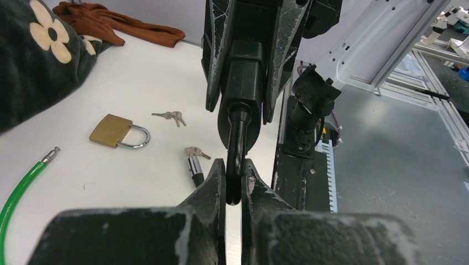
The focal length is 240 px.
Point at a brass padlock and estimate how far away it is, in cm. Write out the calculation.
Location: (108, 134)
Endpoints: (97, 126), (147, 142)
Size in the image = sqrt((147 - 97)^2 + (142 - 126)^2) = 52 px
Actual size: about 9.8 cm
Depth = focal length * actual size / size in the image = 240 * 9.8 / 52 = 45.2 cm
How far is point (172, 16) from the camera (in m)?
0.753
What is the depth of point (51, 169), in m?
0.392
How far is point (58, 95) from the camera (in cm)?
47.7
